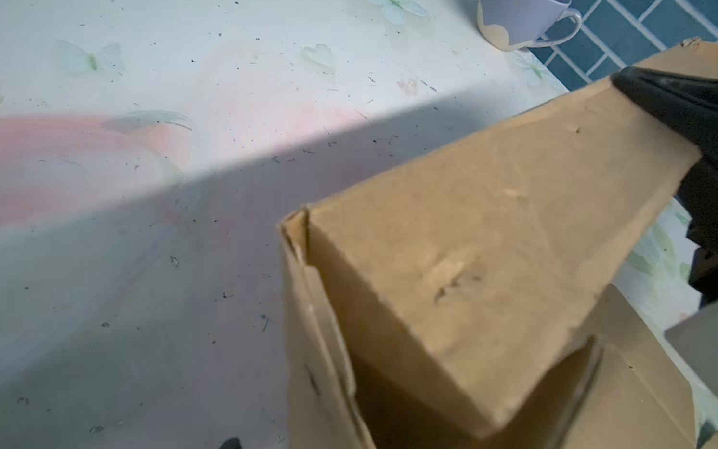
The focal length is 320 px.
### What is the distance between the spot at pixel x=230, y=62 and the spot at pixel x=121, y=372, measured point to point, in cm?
My estimate is 25.3 cm.

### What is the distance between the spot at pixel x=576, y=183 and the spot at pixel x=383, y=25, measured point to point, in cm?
My estimate is 40.4 cm.

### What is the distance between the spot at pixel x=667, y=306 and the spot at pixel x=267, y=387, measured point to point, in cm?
My estimate is 43.2 cm.

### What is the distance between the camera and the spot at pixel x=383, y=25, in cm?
43.7 cm or so.

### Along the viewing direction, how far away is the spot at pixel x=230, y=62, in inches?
I'd say 12.0 in.

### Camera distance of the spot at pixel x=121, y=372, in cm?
Around 15.7 cm.

